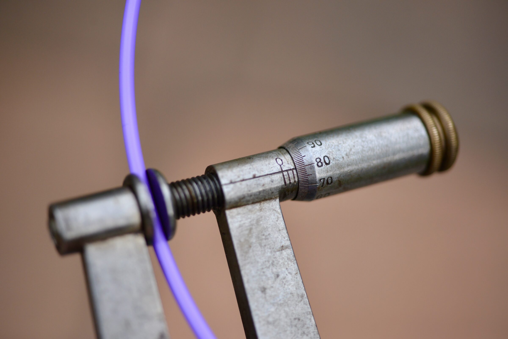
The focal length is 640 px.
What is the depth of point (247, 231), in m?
0.117
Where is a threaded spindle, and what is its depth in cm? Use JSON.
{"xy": [196, 195], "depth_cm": 11.5}
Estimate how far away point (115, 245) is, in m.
0.105
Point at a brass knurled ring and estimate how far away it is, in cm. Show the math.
Location: (432, 137)
Edge pixels: (419, 104), (438, 169)
Size in pixels = √((438 − 419)² + (169 − 104)²) = 68 px
Real size ≈ 1.4 cm
Depth = focal length × real size ÷ size in pixels = 640 × 1.4 ÷ 68 = 13.2 cm
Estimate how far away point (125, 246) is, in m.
0.106
